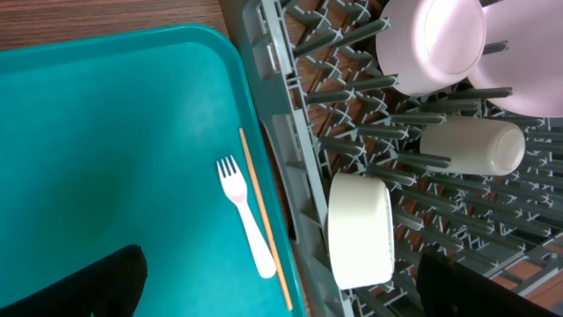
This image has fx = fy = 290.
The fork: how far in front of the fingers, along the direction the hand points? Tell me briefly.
Roughly 7.9 inches.
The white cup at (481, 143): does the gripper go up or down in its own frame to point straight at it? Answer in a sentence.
In the gripper's frame, the vertical direction toward the white cup at (481, 143) is down.
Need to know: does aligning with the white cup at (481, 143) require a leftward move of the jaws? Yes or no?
No.
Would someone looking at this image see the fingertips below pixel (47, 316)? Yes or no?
No.
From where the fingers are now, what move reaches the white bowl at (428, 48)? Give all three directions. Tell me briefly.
Should be 5.5 inches right, 1.9 inches up and 8.6 inches forward.
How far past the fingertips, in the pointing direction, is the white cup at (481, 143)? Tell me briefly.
About 8.0 inches, forward only.
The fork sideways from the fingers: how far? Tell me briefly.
Probably 2.1 inches left.
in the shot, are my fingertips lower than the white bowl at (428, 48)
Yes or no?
Yes.
